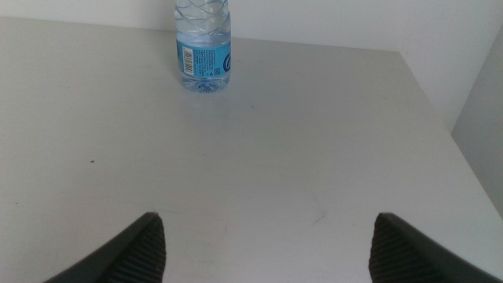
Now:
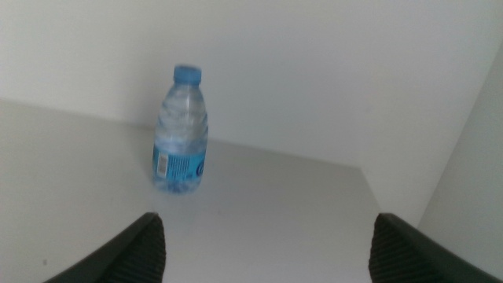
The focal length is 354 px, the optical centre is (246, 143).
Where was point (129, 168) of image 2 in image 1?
[156, 72]
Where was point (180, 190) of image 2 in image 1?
[210, 88]
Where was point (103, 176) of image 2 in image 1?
[132, 81]
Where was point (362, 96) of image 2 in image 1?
out of view
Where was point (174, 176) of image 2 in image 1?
[202, 72]
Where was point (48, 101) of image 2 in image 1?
[65, 15]
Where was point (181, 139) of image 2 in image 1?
[203, 29]
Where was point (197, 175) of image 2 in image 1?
[225, 70]
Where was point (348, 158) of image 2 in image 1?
[385, 40]
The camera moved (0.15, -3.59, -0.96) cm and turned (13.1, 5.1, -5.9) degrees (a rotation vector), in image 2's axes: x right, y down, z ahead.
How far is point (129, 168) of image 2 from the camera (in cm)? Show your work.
In image 1: (156, 72)
Lens distortion: small
Without the rotation = (156, 72) rotated by (-13.1, -5.1, 5.9) degrees = (128, 143)
Parallax in y = 143 − 168 = -25 px
Pixels from centre = 143 − 143 = 0 px
Depth = (focal length × move down − pixels from centre × move ahead) / parallax = (354 × (-3.59) − 0 × (-0.96)) / (-25) = (-1270.86 − 0) / (-25) = -1270.86 / (-25) = 50.8 cm
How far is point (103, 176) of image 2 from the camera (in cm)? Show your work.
In image 1: (132, 81)
Lens distortion: small
Without the rotation = (132, 81) rotated by (-13.1, -5.1, 5.9) degrees = (101, 149)
Parallax in y = 149 − 176 = -27 px
Pixels from centre = 149 − 143 = 6 px
Depth = (focal length × move down − pixels from centre × move ahead) / parallax = (354 × (-3.59) − 6 × (-0.96)) / (-27) = (-1270.86 − (-5.76)) / (-27) = -1265.1 / (-27) = 46.9 cm
